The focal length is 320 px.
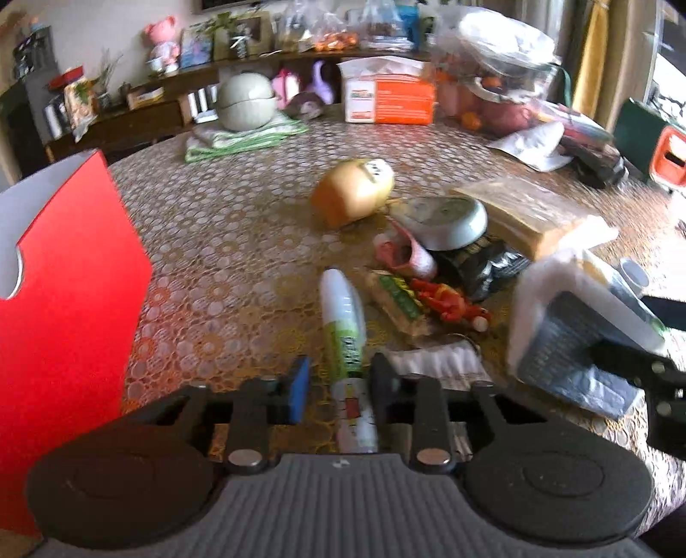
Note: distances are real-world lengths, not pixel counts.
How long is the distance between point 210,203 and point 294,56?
1.355 metres

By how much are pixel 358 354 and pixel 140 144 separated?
83.59 inches

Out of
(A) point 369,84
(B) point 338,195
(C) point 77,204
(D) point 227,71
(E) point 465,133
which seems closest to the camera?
(C) point 77,204

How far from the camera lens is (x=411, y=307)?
176 mm

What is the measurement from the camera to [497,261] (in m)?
0.185

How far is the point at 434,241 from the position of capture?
192 mm

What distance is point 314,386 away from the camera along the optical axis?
0.162 metres

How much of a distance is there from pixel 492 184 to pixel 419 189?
7.3 centimetres

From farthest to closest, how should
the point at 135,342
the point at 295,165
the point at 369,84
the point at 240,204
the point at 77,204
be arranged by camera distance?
the point at 369,84 > the point at 295,165 > the point at 240,204 > the point at 135,342 > the point at 77,204

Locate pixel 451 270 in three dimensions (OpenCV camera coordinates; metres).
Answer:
(0.070, -0.010, 0.194)

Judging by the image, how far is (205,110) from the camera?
58.51 inches

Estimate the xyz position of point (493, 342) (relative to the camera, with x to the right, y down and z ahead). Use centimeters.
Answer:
(9.2, 3.4, 17.6)

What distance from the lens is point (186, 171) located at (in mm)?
344

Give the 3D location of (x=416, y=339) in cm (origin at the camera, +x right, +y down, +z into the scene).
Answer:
(4.5, 3.1, 18.1)

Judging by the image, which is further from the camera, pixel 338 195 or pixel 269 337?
pixel 338 195

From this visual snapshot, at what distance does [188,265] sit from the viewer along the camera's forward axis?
0.751 feet

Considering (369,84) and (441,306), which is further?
(369,84)

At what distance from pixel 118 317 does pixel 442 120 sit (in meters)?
0.508

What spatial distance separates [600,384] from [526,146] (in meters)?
0.370

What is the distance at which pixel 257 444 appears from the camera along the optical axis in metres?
0.063

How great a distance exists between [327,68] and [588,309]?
1595mm

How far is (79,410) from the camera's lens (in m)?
0.110

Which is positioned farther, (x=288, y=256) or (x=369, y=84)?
(x=369, y=84)
